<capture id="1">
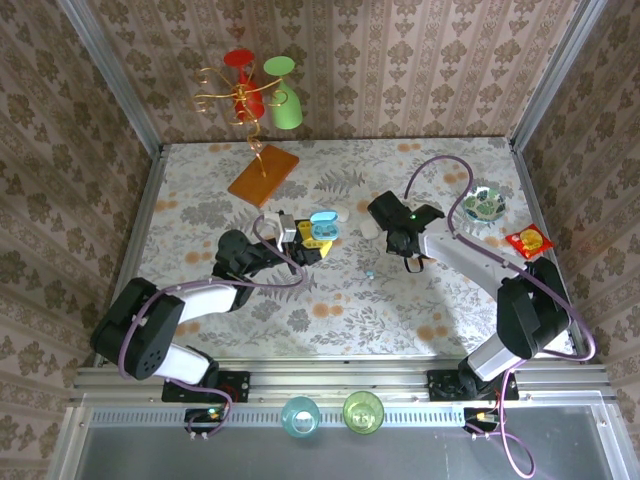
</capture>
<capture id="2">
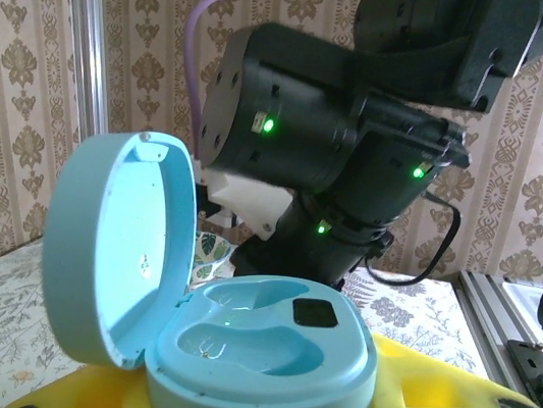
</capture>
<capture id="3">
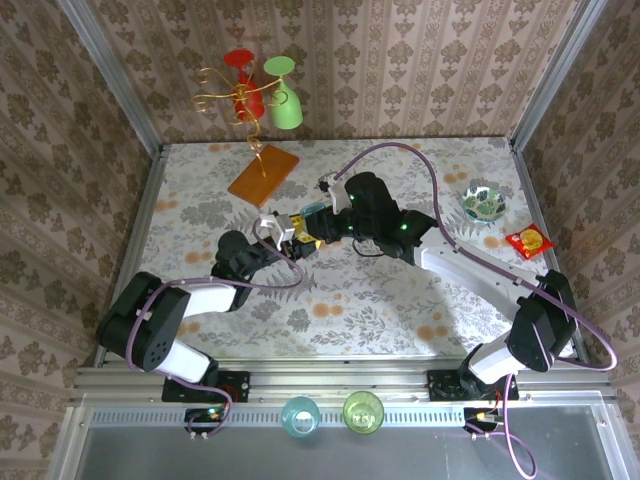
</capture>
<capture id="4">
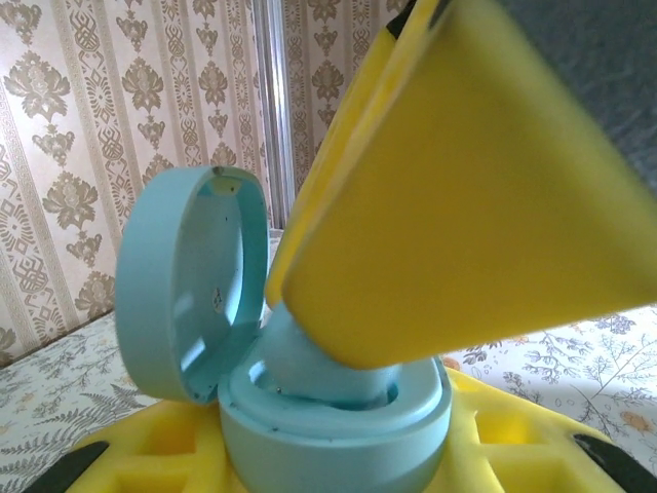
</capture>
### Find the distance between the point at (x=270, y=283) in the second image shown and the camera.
~9.4 cm

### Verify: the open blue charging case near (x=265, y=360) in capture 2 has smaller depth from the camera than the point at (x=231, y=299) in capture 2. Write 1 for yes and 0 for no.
1

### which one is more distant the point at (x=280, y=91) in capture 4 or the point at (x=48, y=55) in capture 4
the point at (x=280, y=91) in capture 4

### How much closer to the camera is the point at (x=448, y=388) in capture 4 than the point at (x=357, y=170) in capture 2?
14.0 cm

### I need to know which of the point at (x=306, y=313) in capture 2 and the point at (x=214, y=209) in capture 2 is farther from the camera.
the point at (x=214, y=209) in capture 2

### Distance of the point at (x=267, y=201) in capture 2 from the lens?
~26.5 cm

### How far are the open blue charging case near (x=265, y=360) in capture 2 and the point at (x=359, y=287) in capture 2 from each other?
~58.0 cm

